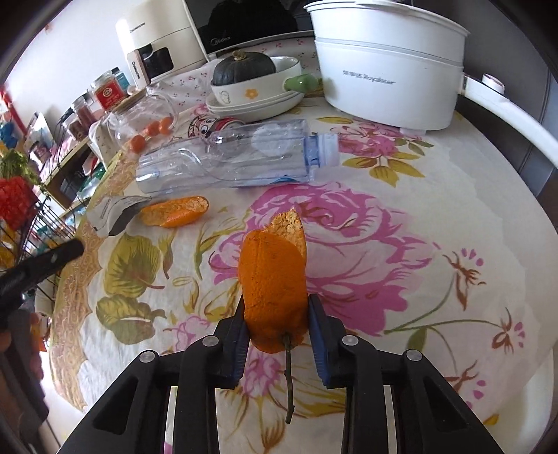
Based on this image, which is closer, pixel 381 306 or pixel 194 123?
pixel 381 306

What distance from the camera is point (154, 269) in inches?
7.39

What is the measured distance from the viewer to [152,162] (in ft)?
0.659

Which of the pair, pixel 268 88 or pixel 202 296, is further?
pixel 268 88

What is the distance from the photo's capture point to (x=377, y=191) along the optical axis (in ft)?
0.592

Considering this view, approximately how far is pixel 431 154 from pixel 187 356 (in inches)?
11.56

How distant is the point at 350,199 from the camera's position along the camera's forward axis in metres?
0.182

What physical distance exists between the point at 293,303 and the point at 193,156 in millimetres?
170

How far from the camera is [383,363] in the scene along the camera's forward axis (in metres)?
0.066

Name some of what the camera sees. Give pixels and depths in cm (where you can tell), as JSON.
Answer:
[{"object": "dark squash", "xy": [243, 68], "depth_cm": 23.1}, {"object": "bowl", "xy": [258, 88], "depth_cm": 23.8}, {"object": "large orange peel", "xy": [273, 279], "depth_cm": 10.5}, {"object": "white electric pot", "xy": [386, 67]}, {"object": "empty clear plastic bottle", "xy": [230, 160]}, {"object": "torn white wrapper", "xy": [115, 213], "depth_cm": 19.1}]

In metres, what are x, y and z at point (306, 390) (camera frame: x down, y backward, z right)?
(0.091, -0.112, 0.016)

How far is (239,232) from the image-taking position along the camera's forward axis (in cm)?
18.9

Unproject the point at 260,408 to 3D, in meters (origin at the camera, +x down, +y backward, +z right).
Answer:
(0.107, -0.111, -0.013)

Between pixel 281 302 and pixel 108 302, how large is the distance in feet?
0.697

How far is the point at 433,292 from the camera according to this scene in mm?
124

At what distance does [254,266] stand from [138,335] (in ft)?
0.476

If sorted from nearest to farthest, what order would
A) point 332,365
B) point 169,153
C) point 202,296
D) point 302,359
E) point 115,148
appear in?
point 332,365 → point 302,359 → point 202,296 → point 169,153 → point 115,148

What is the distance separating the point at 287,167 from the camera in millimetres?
184
